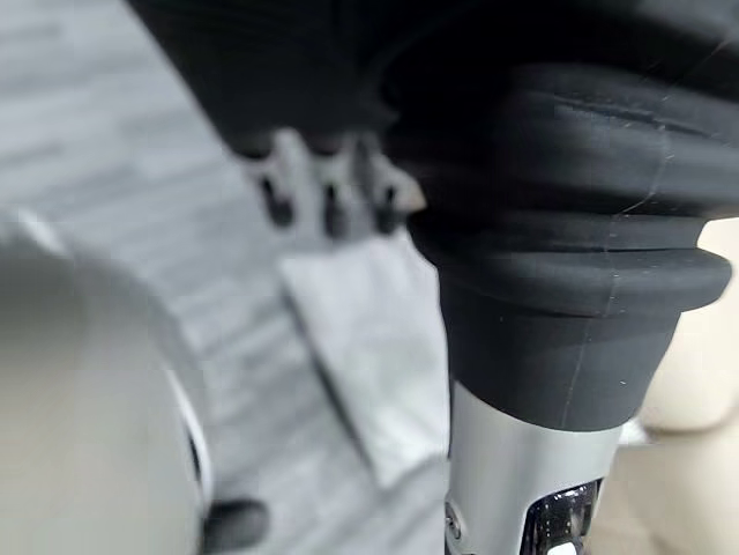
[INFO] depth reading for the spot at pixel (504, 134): 6.2 centimetres.
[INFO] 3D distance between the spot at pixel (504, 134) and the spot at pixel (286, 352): 58.1 centimetres.
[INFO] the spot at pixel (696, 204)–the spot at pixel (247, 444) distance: 60.8 centimetres.
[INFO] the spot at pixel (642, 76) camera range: 5.6 centimetres.
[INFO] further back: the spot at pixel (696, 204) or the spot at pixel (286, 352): The spot at pixel (286, 352).
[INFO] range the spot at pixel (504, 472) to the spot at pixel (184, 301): 59.2 centimetres.
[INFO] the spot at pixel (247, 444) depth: 55.9 centimetres.
